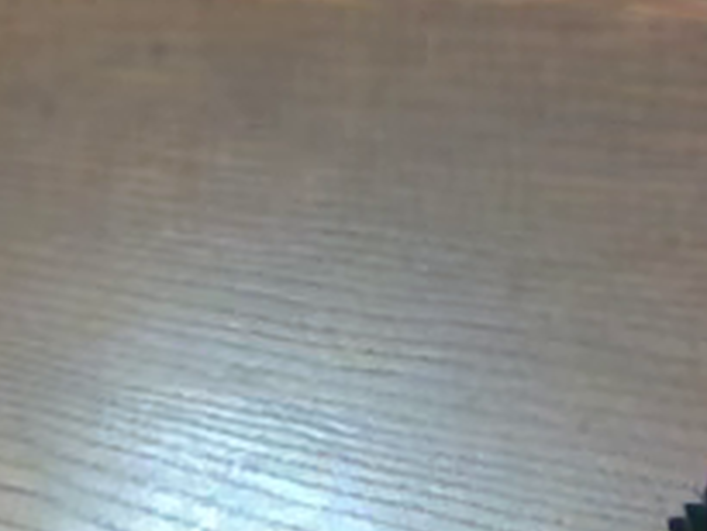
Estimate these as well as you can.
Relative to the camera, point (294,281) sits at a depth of 31.7 centimeters.
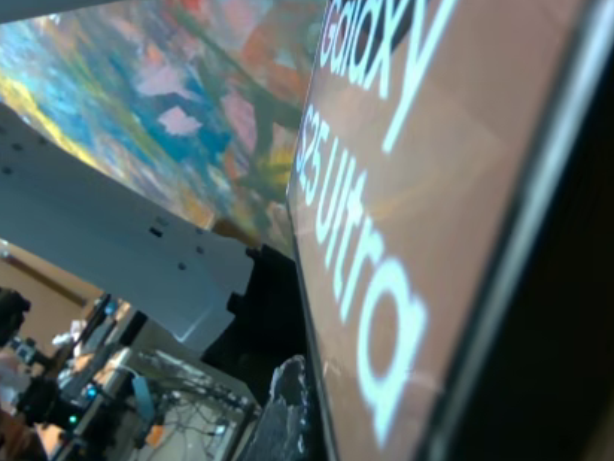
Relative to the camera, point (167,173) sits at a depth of 154.5 centimeters.
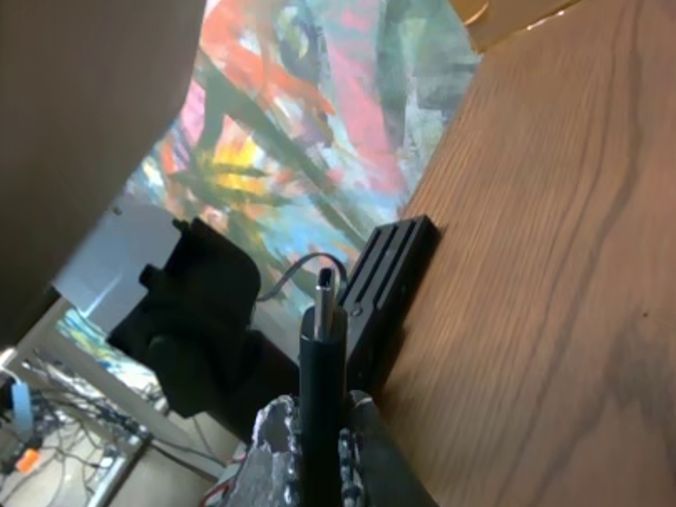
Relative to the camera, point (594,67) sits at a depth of 50.7 centimeters.
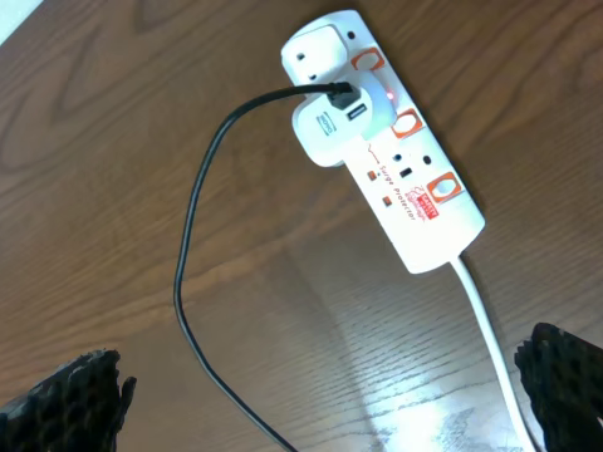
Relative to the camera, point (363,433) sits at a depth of 35.6 centimeters.
